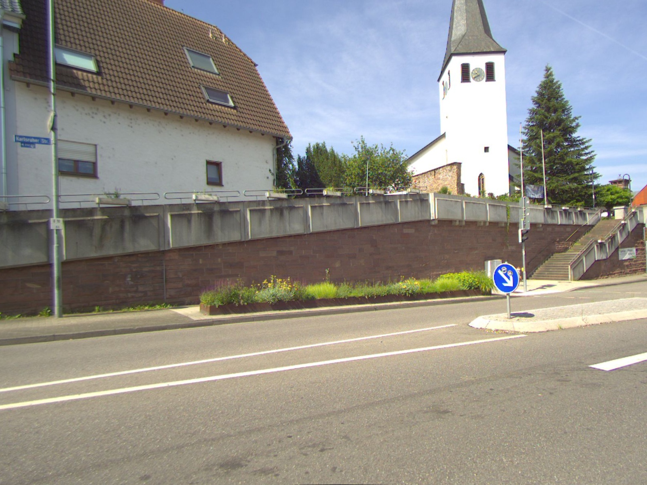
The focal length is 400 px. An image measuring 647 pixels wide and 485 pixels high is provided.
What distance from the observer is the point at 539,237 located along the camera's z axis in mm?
27566

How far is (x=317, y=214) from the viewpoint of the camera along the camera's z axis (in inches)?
590

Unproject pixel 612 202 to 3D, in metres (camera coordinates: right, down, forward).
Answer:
(36.53, -4.82, 48.58)

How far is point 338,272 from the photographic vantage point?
15841 mm

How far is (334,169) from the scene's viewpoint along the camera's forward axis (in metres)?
23.7

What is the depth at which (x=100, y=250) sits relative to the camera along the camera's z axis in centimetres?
1051

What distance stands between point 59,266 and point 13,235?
1.17 m

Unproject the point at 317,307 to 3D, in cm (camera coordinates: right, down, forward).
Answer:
(-17, 177, 1132)

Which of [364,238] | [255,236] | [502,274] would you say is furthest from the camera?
[364,238]

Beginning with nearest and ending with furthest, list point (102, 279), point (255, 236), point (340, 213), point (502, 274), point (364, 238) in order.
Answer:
point (502, 274) < point (102, 279) < point (255, 236) < point (340, 213) < point (364, 238)

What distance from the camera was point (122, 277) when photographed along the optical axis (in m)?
11.0

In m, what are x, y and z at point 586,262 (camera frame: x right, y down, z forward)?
(17.34, 1.27, 25.37)

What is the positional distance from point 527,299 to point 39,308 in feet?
48.1

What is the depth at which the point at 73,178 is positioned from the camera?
14.1 meters

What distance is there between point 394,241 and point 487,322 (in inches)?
404

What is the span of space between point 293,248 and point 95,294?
6333 mm

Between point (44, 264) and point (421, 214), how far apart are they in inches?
581

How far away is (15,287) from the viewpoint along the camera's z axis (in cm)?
955

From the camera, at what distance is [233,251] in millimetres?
13059

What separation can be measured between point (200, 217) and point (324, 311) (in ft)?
15.3

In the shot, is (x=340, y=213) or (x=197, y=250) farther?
(x=340, y=213)

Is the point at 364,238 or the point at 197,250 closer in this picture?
the point at 197,250
